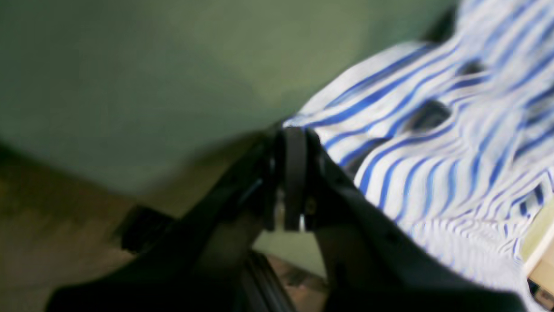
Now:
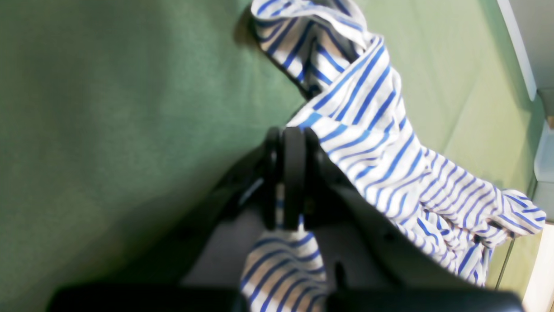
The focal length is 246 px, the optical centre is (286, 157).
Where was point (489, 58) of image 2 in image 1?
out of view
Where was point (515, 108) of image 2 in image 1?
out of view
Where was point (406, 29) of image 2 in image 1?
out of view
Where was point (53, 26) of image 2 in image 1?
out of view
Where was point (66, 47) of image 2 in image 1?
out of view
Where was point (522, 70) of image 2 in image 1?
out of view
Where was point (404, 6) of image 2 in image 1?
out of view
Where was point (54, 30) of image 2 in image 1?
out of view
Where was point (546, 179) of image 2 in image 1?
out of view
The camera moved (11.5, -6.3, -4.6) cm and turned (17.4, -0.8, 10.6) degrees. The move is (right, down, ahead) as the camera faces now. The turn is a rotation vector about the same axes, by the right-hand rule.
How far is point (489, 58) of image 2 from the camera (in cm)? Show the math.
Same point in image 1: out of view, so can't triangulate
Depth by eye ≈ 42.0 cm
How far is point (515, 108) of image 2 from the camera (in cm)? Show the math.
Same point in image 1: out of view, so can't triangulate
Depth by eye ≈ 48.8 cm
